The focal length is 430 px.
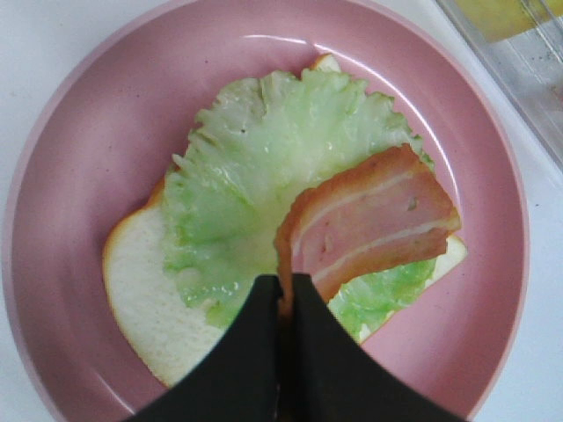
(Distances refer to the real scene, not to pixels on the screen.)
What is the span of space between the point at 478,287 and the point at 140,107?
0.176 metres

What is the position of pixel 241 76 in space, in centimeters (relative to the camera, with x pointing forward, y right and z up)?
(19.3, -1.7, 5.1)

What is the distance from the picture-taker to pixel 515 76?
0.716 ft

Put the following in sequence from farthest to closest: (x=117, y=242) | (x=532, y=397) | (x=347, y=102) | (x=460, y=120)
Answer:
(x=532, y=397) → (x=460, y=120) → (x=347, y=102) → (x=117, y=242)

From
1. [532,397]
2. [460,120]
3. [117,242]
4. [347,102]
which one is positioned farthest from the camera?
[532,397]

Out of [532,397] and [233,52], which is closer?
[233,52]

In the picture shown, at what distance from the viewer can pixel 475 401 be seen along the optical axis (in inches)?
7.48

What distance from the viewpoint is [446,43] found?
22.3 centimetres

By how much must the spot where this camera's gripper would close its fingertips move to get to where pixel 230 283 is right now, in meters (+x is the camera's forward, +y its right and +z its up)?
(0.044, -0.019, -0.003)

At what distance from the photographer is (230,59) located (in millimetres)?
190

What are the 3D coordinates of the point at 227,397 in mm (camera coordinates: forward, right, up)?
(65, -8, -31)

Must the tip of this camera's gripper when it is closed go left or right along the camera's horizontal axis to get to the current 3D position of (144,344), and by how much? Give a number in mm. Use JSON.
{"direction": "left", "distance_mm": 50}

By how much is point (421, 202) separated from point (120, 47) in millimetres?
126

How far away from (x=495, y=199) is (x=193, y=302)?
144 mm

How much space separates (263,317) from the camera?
0.092m

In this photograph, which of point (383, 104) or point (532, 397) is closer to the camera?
point (383, 104)

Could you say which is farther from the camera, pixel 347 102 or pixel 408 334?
pixel 408 334

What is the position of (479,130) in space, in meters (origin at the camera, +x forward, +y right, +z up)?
(0.197, 0.090, 0.028)

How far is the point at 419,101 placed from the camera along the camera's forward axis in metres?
0.204

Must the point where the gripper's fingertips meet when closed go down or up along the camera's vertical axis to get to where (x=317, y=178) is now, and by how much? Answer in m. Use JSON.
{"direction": "up", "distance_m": 0.037}

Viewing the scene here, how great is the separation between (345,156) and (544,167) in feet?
0.424

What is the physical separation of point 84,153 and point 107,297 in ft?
0.187

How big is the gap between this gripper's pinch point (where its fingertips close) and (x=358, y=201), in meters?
0.054

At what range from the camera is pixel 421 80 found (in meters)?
0.198

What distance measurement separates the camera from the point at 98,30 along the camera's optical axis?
18.6cm

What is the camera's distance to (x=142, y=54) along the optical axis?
170mm

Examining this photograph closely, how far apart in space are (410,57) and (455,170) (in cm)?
5.9
